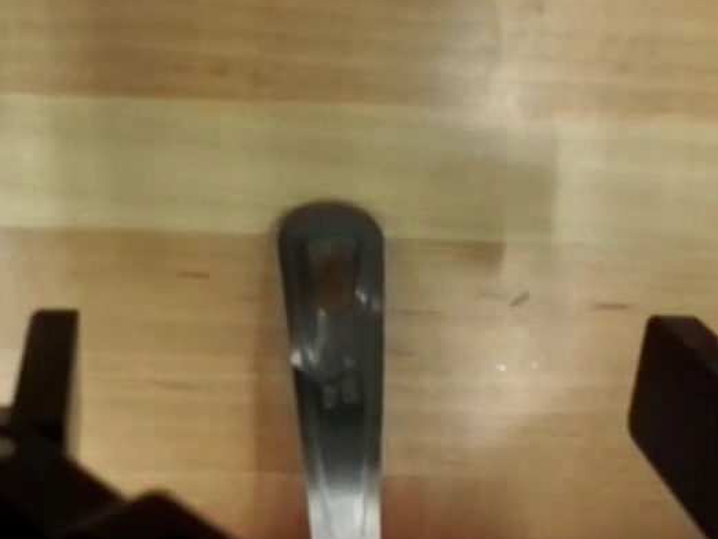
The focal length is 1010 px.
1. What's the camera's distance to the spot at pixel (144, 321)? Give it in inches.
7.8in
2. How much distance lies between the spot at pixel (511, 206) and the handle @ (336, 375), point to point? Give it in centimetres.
4.8cm
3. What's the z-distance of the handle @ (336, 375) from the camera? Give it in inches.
8.0in
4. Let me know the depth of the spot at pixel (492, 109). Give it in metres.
0.199m
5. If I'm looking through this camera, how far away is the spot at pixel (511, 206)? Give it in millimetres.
206mm
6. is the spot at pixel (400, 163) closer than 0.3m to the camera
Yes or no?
Yes
